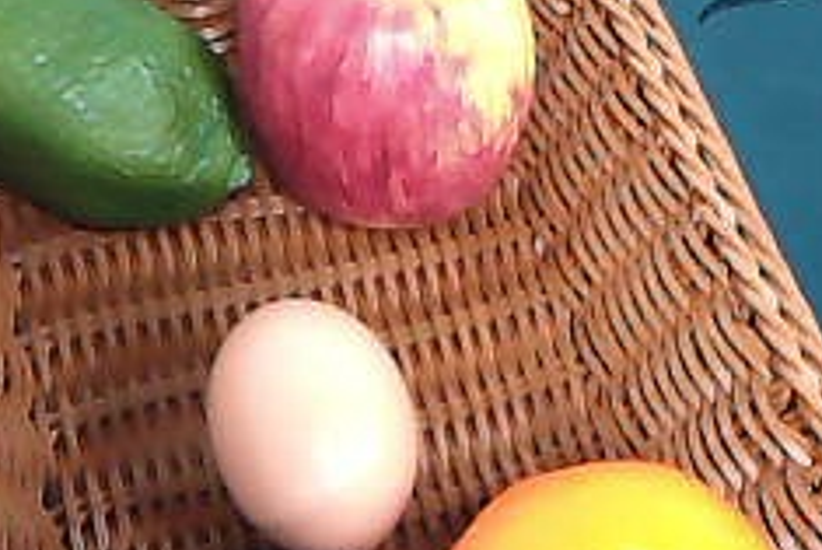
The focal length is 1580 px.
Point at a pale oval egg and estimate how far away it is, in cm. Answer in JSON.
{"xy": [313, 422], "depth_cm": 33.0}
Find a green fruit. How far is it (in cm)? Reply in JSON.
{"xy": [40, 71], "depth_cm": 35.2}
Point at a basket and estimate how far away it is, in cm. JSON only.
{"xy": [610, 310], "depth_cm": 38.8}
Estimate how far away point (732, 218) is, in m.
0.360
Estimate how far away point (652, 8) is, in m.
0.390
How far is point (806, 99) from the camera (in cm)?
45.9
